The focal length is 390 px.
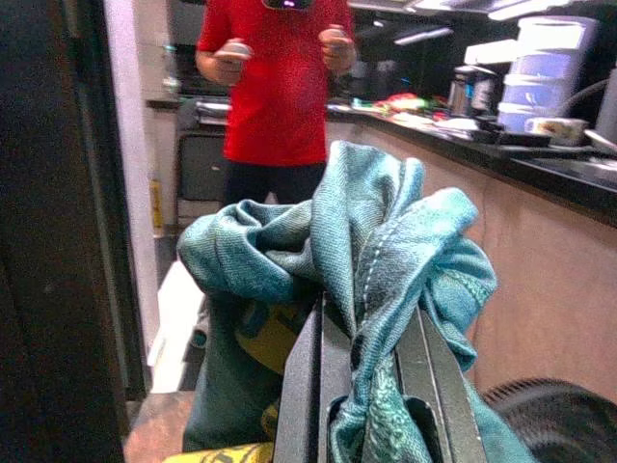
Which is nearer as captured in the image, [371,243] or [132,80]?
[371,243]

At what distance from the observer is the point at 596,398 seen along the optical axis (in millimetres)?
528

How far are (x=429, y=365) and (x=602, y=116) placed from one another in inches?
52.13

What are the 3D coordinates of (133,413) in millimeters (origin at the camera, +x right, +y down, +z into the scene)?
(-487, 488, 1066)

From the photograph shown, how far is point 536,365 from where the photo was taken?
2.788ft

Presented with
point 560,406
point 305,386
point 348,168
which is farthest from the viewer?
point 560,406

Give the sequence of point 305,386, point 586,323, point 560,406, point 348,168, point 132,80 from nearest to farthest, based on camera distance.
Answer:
point 305,386 < point 348,168 < point 560,406 < point 586,323 < point 132,80

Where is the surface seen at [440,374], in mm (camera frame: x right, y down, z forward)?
(21, 23, 64)

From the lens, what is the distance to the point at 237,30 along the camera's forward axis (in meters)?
1.051

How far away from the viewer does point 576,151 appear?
41.27 inches

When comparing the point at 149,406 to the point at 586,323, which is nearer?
the point at 586,323

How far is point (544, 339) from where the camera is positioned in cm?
83.3

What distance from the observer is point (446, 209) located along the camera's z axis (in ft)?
0.291

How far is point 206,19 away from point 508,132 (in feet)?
2.840

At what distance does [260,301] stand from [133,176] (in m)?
0.998

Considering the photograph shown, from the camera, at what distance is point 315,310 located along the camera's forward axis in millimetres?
80

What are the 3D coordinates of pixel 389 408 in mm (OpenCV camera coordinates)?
(12, 28, 62)

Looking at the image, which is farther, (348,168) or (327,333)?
(348,168)

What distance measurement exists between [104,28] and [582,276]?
106.3 centimetres

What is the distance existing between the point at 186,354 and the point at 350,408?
134.7cm

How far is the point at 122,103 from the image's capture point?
0.904 metres

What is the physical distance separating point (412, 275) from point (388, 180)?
3.4 centimetres

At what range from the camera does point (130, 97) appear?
95.1 cm
